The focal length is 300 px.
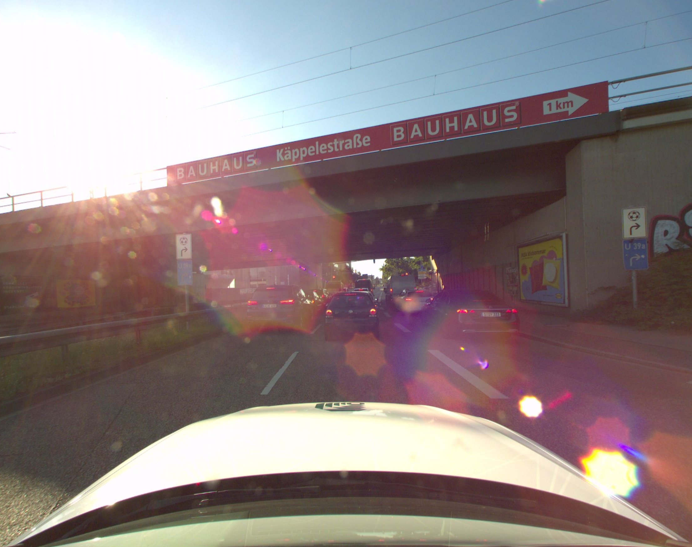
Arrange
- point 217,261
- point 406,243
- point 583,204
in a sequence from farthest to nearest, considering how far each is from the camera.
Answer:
point 217,261 > point 406,243 > point 583,204

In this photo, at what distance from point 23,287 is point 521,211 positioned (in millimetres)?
35154

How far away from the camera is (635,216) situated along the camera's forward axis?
9.33 meters

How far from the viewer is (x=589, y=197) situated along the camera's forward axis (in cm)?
1067

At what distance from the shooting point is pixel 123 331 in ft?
21.8

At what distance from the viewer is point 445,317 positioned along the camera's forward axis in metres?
9.05

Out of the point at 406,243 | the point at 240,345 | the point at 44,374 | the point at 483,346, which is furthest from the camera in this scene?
the point at 406,243

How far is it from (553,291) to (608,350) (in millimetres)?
6236

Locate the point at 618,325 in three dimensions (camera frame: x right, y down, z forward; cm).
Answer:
(782, 149, 891)

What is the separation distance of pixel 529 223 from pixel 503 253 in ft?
10.5

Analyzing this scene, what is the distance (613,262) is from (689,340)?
4.23m

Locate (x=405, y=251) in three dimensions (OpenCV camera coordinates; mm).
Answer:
(6238, -2298, 32568)

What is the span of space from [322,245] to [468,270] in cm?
1175

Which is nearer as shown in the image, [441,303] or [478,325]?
[478,325]

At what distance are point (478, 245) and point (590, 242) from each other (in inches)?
441

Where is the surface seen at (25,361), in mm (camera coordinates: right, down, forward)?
(-6086, 1644, 5467)

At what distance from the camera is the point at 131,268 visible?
33993 mm

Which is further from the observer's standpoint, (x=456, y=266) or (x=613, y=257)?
(x=456, y=266)

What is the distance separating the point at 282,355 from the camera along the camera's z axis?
22.7 ft

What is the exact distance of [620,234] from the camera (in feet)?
31.3

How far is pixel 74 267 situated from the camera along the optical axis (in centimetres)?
2696

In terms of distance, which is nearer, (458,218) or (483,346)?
(483,346)

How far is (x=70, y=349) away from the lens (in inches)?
228
